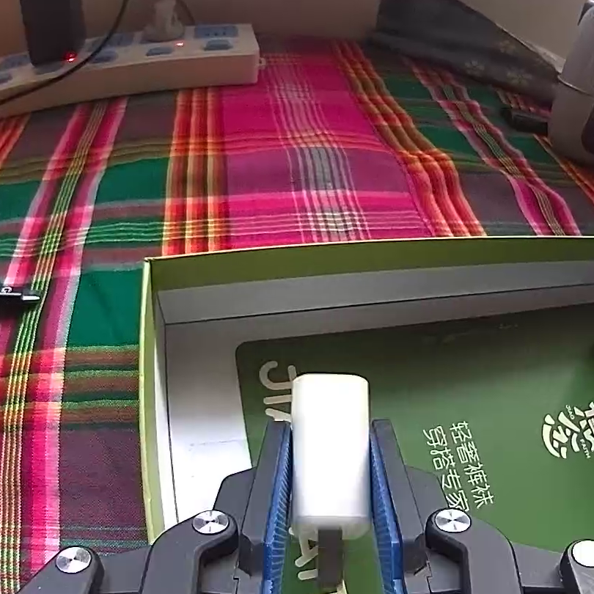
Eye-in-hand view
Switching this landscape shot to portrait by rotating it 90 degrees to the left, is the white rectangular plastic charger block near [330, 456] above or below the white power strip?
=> above
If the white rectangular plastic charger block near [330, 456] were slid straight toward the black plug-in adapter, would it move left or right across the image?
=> left
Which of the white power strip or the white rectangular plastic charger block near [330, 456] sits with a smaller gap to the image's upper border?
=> the white power strip
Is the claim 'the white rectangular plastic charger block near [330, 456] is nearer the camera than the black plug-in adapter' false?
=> no
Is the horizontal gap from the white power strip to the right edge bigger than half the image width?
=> yes
